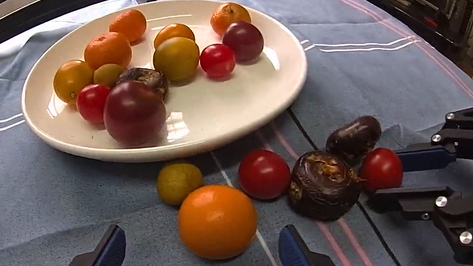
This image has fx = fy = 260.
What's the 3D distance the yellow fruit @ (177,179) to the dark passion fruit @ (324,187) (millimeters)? It comes to 80 millimeters.
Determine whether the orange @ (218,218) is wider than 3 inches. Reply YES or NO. NO
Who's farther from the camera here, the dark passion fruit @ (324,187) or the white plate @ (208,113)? The white plate is farther.
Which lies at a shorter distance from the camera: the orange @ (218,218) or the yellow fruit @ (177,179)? Going with the orange.
